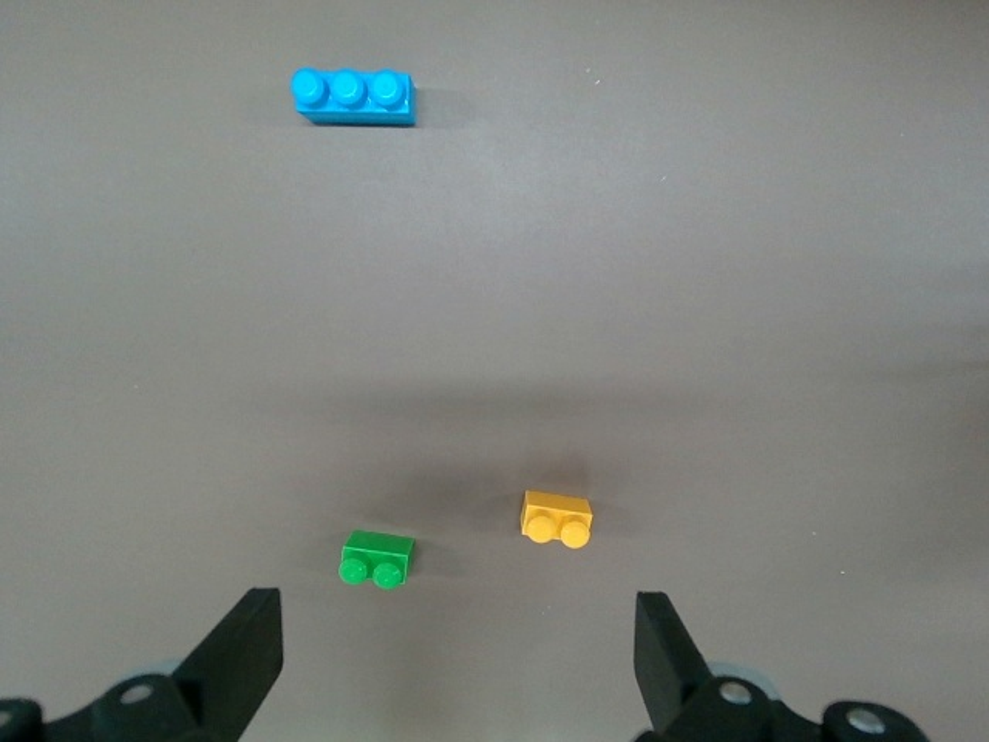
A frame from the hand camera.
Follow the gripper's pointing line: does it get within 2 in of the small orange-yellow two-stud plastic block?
Nope.

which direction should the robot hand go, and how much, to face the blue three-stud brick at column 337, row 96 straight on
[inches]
Left by 4.8 in, up by 10.2 in.

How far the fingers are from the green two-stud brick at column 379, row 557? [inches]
16.7 in.

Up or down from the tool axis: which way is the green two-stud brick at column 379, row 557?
Down.

